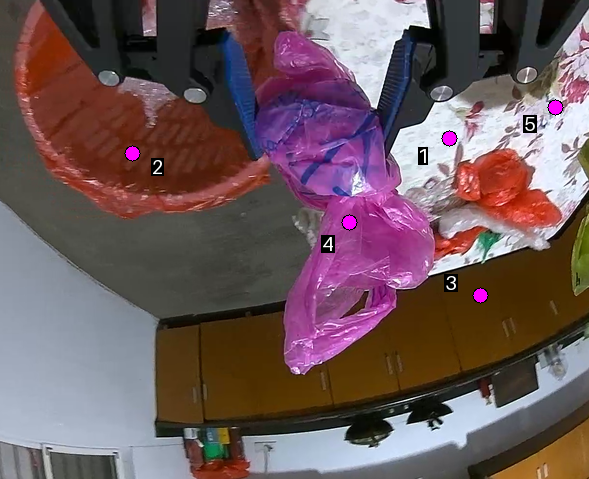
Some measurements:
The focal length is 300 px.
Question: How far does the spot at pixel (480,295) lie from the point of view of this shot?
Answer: ~1.549 m

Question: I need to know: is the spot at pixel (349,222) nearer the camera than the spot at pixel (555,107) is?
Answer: Yes

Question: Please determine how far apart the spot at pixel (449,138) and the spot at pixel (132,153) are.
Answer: ~0.363 m

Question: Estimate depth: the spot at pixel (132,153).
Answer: ~0.312 m

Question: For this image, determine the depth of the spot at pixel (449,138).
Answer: ~0.275 m

